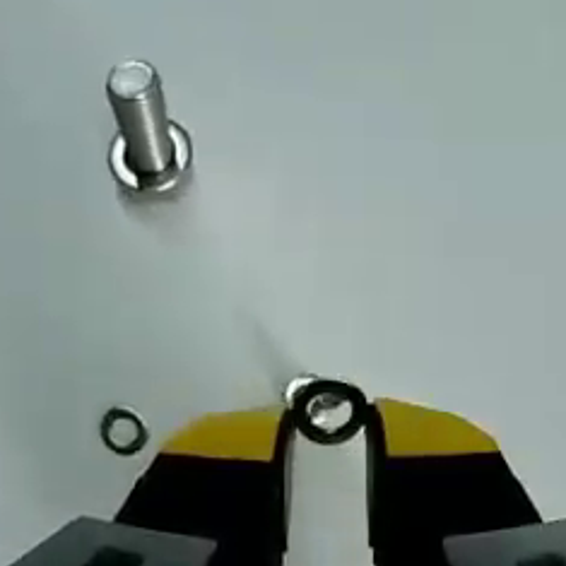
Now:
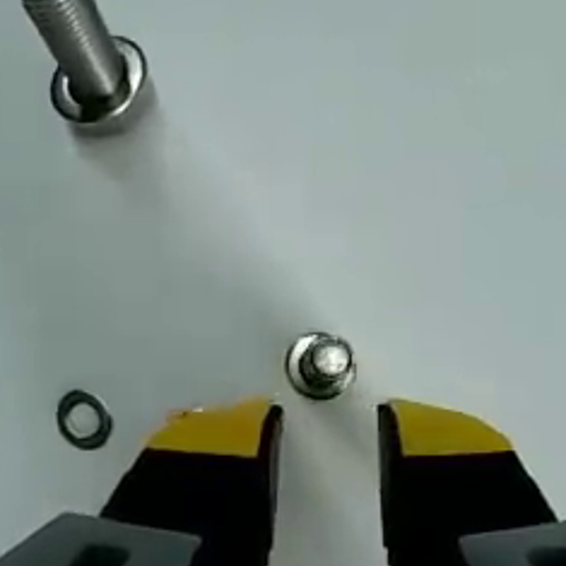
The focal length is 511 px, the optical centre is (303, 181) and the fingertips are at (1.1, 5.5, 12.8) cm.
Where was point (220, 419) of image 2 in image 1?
[237, 423]
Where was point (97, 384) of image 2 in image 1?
[134, 402]
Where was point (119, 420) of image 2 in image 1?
[153, 431]
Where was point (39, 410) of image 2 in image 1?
[82, 422]
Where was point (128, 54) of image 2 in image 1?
[177, 137]
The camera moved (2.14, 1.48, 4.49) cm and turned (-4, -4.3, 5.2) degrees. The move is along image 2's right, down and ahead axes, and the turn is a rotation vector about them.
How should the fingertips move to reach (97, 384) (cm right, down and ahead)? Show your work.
Match in image 1: (134, 402)
Lens distortion: large, but it mostly cancels out here
With the camera's turn undone = (134, 402) rotated by (4, 4.3, -5.2) degrees = (198, 369)
Disparity in x = 198 - 97 = 101 px
Pixels from centre = 198 - 303 = -105 px
Depth = (focal length · move right - pixels from centre · move ahead) / disparity = (511 · 2.14 - (-105) · 4.49) / 101 = (1093.54 - (-471.45)) / 101 = 1564.99 / 101 = 15.5 cm
Right of the camera ≈ -7.0 cm
Down from the camera ≈ 6.9 cm
From the fingertips = (right, down, depth) - fingertips = (-7.0, 6.9, 15.5) - (1.1, 5.5, 12.8) = (-8.1, 1.4, 2.7) cm
Between the fingers? no
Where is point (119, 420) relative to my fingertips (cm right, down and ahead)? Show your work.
Match in image 1: (153, 431)
Lens distortion: large, but it mostly cancels out here
With the camera's turn undone = (153, 431) rotated by (4, 4.3, -5.2) degrees = (218, 395)
Disparity in x = 218 - 119 = 99 px
Pixels from centre = 218 - 303 = -85 px
Depth = (focal length · move right - pixels from centre · move ahead) / disparity = (511 · 2.14 - (-85) · 4.49) / 99 = (1093.54 - (-381.65)) / 99 = 1475.19 / 99 = 14.9 cm
Right of the camera ≈ -6.1 cm
Down from the camera ≈ 8.0 cm
From the fingertips = (right, down, depth) - fingertips = (-6.1, 8.0, 14.9) - (1.1, 5.5, 12.8) = (-7.2, 2.5, 2.1) cm
Between the fingers? no
